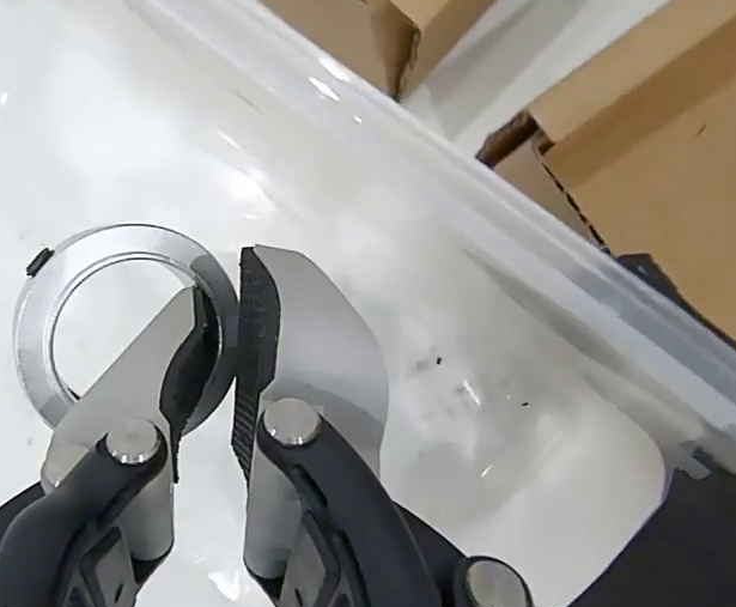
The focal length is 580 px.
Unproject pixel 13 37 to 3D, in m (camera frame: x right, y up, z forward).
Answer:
(-0.116, 0.087, 0.168)

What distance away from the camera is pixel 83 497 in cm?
7.3

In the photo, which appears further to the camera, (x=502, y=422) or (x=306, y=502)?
(x=502, y=422)

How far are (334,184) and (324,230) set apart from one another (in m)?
0.013

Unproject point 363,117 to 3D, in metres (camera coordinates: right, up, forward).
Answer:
(-0.002, 0.050, 0.161)

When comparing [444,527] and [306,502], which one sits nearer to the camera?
[306,502]

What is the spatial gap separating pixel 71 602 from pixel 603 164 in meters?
0.155

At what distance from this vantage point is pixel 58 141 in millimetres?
171

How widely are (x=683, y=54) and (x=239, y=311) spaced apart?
0.091 metres

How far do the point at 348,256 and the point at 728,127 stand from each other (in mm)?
102

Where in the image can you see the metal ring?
[110,243]

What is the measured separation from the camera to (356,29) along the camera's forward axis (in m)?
0.120

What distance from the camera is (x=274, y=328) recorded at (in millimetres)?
102

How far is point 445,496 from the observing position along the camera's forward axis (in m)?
0.176

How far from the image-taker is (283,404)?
86 millimetres

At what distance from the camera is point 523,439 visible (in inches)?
6.81

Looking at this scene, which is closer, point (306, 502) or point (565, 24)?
point (306, 502)

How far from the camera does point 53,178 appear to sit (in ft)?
0.566
